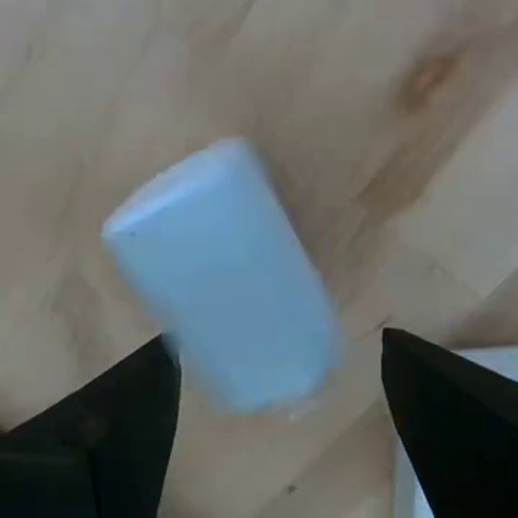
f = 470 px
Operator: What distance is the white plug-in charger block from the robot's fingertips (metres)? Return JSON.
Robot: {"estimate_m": 0.032}
